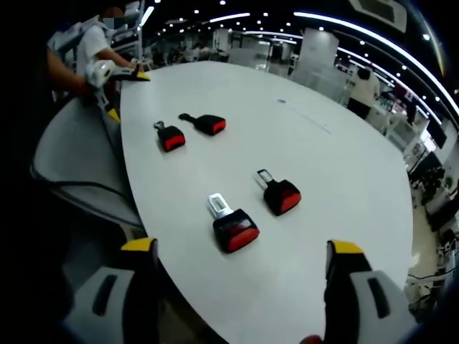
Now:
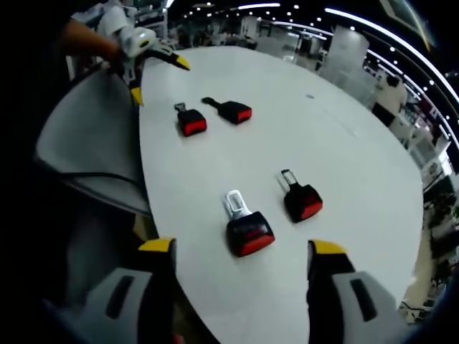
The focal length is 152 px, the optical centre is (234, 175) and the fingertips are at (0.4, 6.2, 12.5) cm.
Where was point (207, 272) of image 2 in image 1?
[200, 270]
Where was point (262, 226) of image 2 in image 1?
[246, 222]
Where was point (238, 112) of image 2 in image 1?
[213, 124]
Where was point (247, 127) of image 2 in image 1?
[223, 136]
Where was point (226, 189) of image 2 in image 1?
[208, 194]
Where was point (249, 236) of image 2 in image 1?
[234, 232]
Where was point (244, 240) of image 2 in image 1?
[230, 237]
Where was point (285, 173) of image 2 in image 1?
[261, 172]
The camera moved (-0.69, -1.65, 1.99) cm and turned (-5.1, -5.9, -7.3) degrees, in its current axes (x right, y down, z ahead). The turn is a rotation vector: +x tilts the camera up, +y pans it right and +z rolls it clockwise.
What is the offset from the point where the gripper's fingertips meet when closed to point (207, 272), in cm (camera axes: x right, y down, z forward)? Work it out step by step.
Match in image 1: (200, 270)
Lens distortion: large, but it mostly cancels out here
With the camera's turn undone = (200, 270) rotated by (5.1, 5.9, 7.3) degrees = (207, 247)
Disparity in y = 247 − 272 = -25 px
Pixels from centre = 247 − 175 = 72 px
Depth = (focal length × move down − pixels from centre × move ahead) ÷ disparity = (152 × (-1.65) − 72 × 1.99) ÷ (-25) = (-250.8 − 143.28) ÷ (-25) = -394.08 ÷ (-25) = 15.8 cm
Right of the camera ≈ -3.3 cm
Down from the camera ≈ 12.1 cm
From the fingertips = (right, down, depth) − fingertips = (-3.3, 12.1, 15.8) − (0.4, 6.2, 12.5) = (-3.7, 5.9, 3.3) cm
Is that point where the fingertips would close? no
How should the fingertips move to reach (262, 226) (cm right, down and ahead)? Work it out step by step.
Match in image 1: (246, 222)
Lens distortion: too large to triangulate
Estimated depth ≈ 17.1 cm
Right of the camera ≈ 3.4 cm
Down from the camera ≈ 6.1 cm
From the fingertips = (right, down, depth) − fingertips = (3.4, 6.1, 17.1) − (0.4, 6.2, 12.5) = (3.0, -0.1, 4.6) cm
Is that point where the fingertips would close? no
